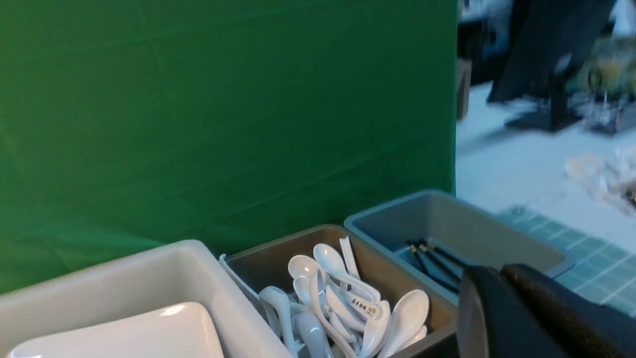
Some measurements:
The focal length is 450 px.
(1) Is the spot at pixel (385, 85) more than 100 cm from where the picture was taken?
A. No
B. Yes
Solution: A
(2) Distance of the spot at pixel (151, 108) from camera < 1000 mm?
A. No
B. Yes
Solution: B
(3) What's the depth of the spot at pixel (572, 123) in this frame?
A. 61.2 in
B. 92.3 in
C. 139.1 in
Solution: A
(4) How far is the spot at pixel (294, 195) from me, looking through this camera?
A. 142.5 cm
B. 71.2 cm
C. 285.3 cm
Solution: B
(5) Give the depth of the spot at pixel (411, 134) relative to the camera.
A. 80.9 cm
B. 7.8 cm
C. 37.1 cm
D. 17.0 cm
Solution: A
